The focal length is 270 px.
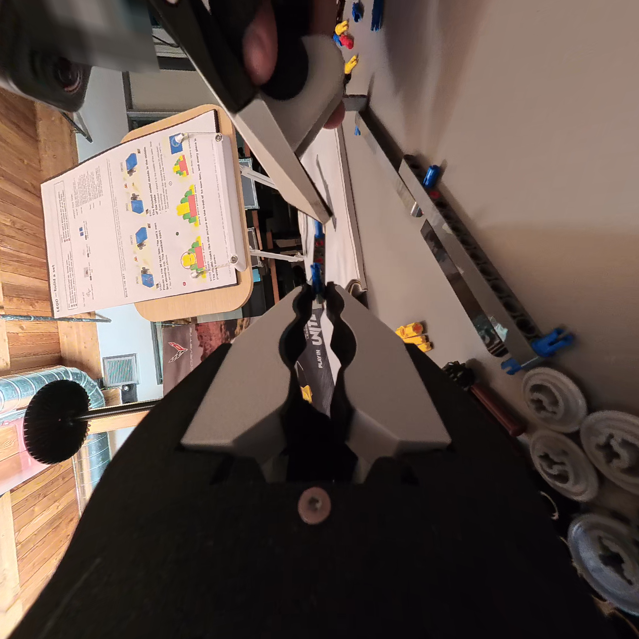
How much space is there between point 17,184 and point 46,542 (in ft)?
13.00

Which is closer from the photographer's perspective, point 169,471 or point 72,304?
point 169,471

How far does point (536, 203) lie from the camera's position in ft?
0.27

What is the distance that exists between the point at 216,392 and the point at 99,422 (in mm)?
3181

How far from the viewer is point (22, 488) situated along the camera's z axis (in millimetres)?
2667

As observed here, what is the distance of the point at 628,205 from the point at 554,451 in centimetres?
6.8

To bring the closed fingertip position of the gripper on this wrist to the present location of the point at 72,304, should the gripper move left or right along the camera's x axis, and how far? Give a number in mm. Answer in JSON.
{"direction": "left", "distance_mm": 493}

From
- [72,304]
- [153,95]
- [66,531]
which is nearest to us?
[72,304]

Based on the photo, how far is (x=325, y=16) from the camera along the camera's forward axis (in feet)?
0.38

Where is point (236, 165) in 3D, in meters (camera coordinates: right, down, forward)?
(-0.133, -0.247, 0.430)

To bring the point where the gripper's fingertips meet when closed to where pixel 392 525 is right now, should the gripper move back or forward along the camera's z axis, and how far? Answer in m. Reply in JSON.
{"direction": "back", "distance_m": 0.105}

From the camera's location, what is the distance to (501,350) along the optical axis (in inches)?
3.74

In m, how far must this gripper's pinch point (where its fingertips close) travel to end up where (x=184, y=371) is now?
0.34

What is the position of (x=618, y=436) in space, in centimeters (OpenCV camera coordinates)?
(7.0, 2.7, 6.3)

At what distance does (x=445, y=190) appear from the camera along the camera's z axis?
0.12 m

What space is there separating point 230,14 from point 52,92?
0.364 feet

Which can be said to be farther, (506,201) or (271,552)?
(506,201)

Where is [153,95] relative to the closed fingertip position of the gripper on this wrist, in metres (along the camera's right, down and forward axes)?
(-2.374, -3.198, 3.684)

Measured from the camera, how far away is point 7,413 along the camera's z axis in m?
1.91

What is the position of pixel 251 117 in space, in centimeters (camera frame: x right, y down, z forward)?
(-3.0, -8.8, 11.7)

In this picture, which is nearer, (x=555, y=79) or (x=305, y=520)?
(x=305, y=520)

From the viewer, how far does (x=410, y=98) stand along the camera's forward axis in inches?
5.51

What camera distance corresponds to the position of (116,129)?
12.193ft

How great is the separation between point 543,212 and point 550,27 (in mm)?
48

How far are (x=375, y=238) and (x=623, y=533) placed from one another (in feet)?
0.61

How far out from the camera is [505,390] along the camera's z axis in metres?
0.10

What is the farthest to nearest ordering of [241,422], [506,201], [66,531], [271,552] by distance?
[66,531]
[506,201]
[241,422]
[271,552]
